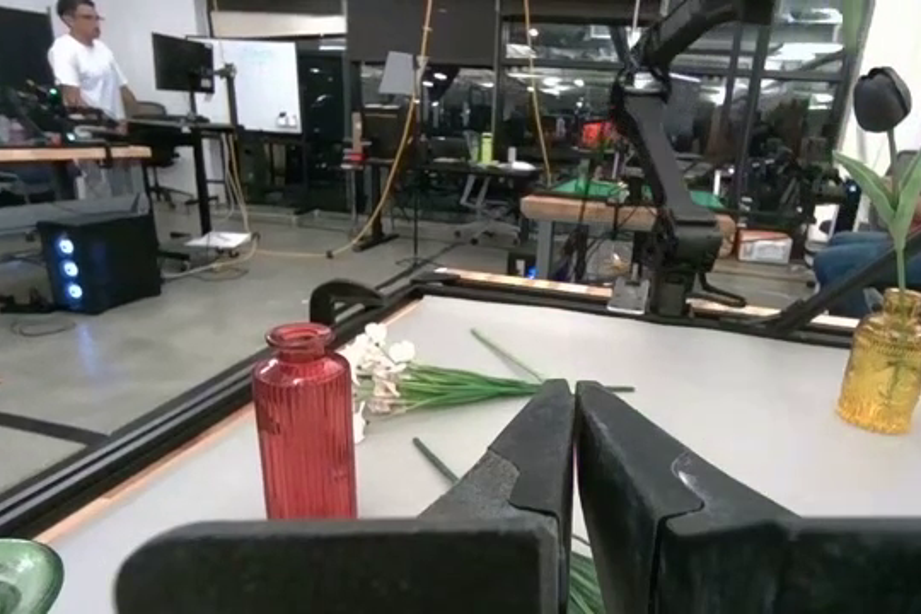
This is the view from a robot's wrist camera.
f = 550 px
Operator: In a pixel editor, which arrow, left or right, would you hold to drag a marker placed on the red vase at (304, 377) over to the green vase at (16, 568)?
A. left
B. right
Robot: A. left
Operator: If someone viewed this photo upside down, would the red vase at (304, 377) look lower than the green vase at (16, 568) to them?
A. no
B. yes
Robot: B. yes
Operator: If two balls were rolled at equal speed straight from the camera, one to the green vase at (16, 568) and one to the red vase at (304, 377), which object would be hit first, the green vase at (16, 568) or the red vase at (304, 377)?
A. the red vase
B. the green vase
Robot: B. the green vase
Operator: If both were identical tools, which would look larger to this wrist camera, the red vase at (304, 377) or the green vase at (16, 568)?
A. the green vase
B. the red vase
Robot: A. the green vase
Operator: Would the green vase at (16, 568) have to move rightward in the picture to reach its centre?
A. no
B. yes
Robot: B. yes
